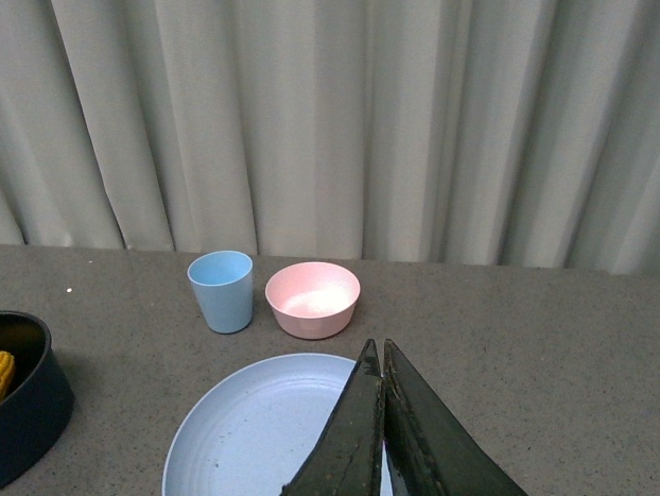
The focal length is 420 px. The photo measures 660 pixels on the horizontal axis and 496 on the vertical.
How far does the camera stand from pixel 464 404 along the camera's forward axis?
0.428 metres

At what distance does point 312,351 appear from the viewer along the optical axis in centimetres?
49.8

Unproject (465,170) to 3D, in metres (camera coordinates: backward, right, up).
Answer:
(-0.628, 0.201, 0.115)

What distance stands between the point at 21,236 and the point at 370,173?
623mm

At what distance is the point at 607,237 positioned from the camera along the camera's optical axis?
25.10 inches

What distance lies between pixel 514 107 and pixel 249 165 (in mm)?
374

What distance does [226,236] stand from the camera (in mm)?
679

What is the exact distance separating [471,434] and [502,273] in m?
0.307

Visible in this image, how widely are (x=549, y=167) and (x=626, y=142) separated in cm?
10.5

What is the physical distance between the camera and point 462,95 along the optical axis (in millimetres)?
582

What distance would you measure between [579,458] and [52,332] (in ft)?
1.998

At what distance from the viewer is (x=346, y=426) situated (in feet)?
0.231

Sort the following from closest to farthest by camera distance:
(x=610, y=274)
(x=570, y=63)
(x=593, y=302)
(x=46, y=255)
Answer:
1. (x=570, y=63)
2. (x=593, y=302)
3. (x=610, y=274)
4. (x=46, y=255)

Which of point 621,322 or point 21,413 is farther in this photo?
point 621,322

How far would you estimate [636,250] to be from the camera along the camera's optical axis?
61.4cm

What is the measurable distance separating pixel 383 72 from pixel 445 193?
8.08 inches

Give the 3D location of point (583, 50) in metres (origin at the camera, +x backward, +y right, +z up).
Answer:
(-0.519, 0.313, 0.244)

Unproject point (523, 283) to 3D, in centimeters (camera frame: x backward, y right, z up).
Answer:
(-61.5, 28.4, -5.2)

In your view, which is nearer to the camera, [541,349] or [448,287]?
[541,349]

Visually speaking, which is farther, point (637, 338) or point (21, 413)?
point (637, 338)

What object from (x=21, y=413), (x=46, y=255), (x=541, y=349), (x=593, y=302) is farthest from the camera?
(x=46, y=255)

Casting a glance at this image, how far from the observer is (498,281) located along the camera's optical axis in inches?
24.37

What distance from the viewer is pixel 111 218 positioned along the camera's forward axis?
69.7 cm
